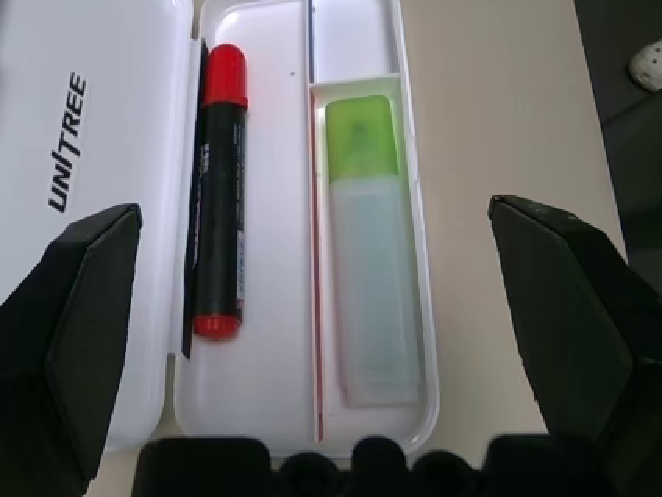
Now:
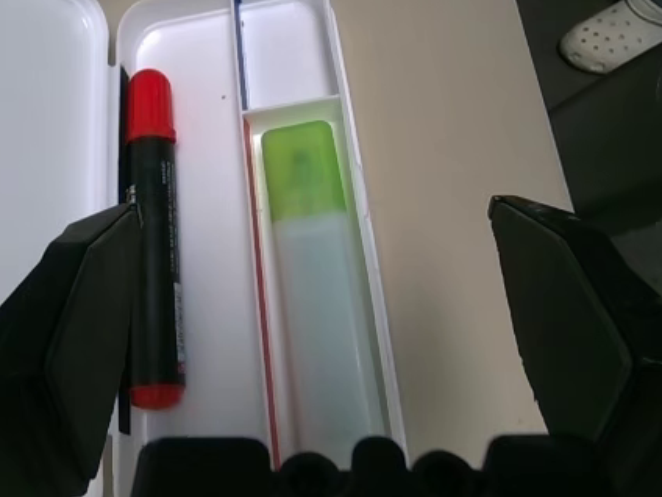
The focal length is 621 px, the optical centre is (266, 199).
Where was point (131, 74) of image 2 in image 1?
[211, 47]
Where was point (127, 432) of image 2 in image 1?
[187, 356]
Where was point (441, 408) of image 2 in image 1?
[474, 360]
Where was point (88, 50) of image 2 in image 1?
[174, 24]
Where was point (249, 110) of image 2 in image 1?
[315, 84]
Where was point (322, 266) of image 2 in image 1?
[373, 227]
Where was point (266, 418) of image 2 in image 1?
[312, 356]
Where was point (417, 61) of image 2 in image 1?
[475, 49]
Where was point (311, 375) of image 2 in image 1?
[356, 322]
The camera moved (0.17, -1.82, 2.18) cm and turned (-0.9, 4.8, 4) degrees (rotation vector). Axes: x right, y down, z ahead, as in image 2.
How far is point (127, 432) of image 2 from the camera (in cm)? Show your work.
Match in image 1: (187, 356)
Lens distortion: small
Corrected for the turn = (187, 356) rotated by (0.9, -4.8, -4) degrees = (145, 355)
Parallax in y = 355 - 432 = -77 px
Pixels from centre = 355 - 199 = 156 px
Depth = (focal length × move down - pixels from centre × move ahead) / parallax = (621 × (-1.82) - 156 × 2.18) / (-77) = (-1130.22 - 340.08) / (-77) = -1470.3 / (-77) = 19.1 cm
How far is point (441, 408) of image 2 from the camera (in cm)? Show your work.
Match in image 1: (474, 360)
Lens distortion: small
Corrected for the turn = (474, 360) rotated by (0.9, -4.8, -4) degrees = (427, 333)
Parallax in y = 333 - 408 = -75 px
Pixels from centre = 333 - 199 = 134 px
Depth = (focal length × move down - pixels from centre × move ahead) / parallax = (621 × (-1.82) - 134 × 2.18) / (-75) = (-1130.22 - 292.12) / (-75) = -1422.34 / (-75) = 19.0 cm
